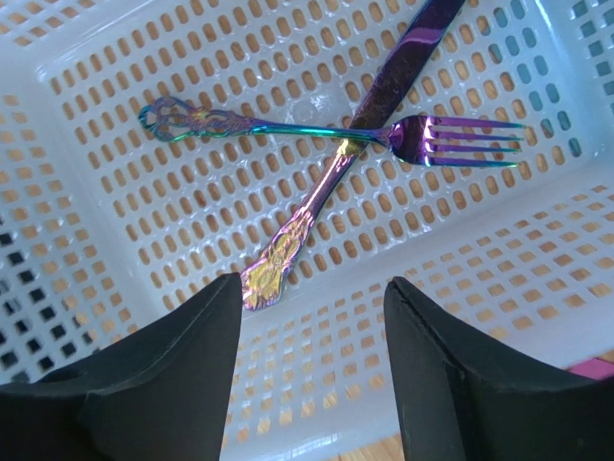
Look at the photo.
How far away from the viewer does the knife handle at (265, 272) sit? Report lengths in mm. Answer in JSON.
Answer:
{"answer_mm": 276}
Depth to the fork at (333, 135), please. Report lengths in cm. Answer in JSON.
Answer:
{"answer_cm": 26.0}
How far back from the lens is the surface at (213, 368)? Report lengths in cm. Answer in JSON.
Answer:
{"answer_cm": 11.2}
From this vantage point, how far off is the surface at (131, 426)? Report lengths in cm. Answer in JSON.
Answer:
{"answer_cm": 6.4}
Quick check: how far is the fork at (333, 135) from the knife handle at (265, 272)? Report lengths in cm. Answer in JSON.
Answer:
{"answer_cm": 8.7}
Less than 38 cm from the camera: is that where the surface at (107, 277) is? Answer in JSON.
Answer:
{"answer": true}
